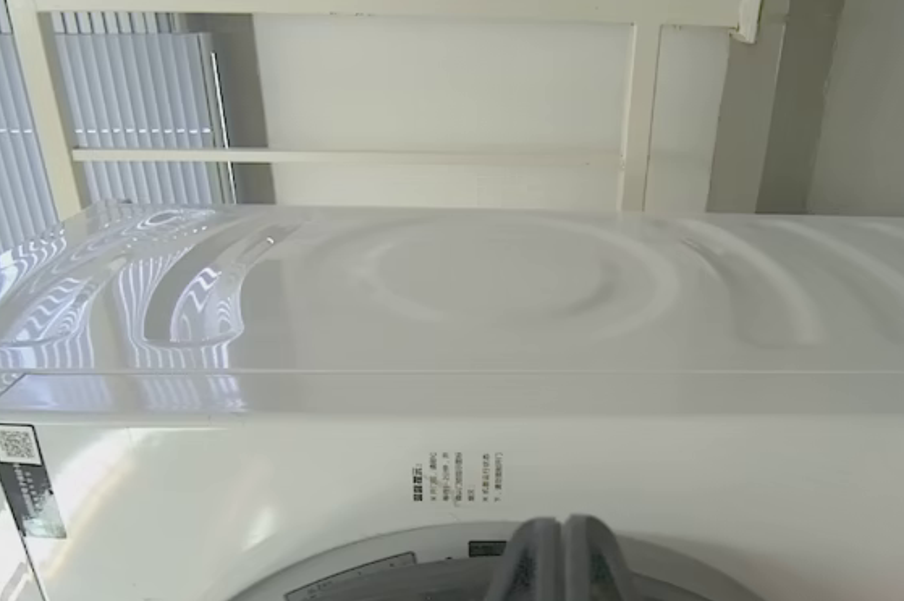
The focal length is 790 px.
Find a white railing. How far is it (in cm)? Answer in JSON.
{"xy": [642, 7], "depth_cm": 98.1}
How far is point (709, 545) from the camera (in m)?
0.410
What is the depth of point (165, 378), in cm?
38.7
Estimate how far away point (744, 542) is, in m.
0.411
